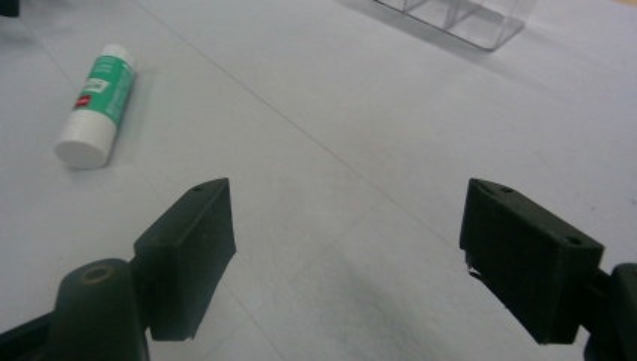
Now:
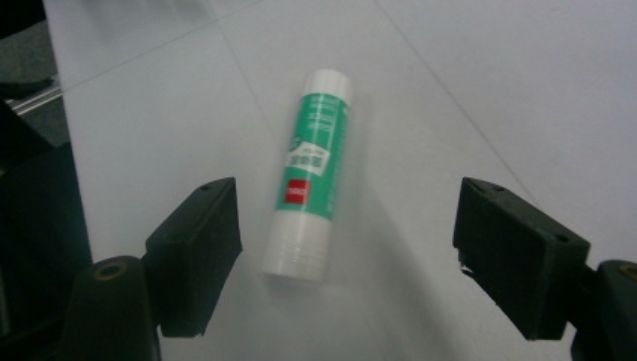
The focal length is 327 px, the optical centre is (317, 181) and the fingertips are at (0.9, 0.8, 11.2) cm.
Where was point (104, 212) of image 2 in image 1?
out of view
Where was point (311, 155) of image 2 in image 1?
[94, 83]
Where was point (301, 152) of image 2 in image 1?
[87, 83]
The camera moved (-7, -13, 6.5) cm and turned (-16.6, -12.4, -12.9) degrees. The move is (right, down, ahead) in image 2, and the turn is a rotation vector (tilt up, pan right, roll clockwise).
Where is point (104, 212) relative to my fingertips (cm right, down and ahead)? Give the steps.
In image 1: out of view, so can't triangulate
Depth by eye ≈ 17.0 cm
Right of the camera = (x − centre x) × depth ÷ focal length = (104 − 317) × 17.0 ÷ 327 = -11.1 cm
Down from the camera = (y − centre y) × depth ÷ focal length = (212 − 181) × 17.0 ÷ 327 = 1.6 cm
Offset = (right, down, depth) − fingertips = (-11.1, 1.6, 17.0) − (0.9, 0.8, 11.2) = (-12.0, 0.8, 5.8) cm
If I closed now, would that point be between the fingertips? no
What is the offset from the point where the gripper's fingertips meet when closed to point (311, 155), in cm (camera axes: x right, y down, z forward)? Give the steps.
In image 1: (94, 83)
Lens distortion: small
Corrected for the turn = (94, 83) rotated by (16.6, 12.4, 12.9) degrees = (198, -58)
Disparity in y = -58 − 155 = -213 px
Pixels from centre = -58 − 181 = -239 px
Depth = (focal length × move down − pixels from centre × move ahead) ÷ disparity = (327 × (-13) − (-239) × 6.5) ÷ (-213) = (-4251 − (-1553.5)) ÷ (-213) = -2697.5 ÷ (-213) = 12.7 cm
Right of the camera = (x − centre x) × depth ÷ focal length = (311 − 317) × 12.7 ÷ 327 = -0.2 cm
Down from the camera = (y − centre y) × depth ÷ focal length = (155 − 181) × 12.7 ÷ 327 = -1.0 cm
Offset = (right, down, depth) − fingertips = (-0.2, -1.0, 12.7) − (0.9, 0.8, 11.2) = (-1.1, -1.8, 1.5) cm
If I closed now, would that point be between the fingertips? no
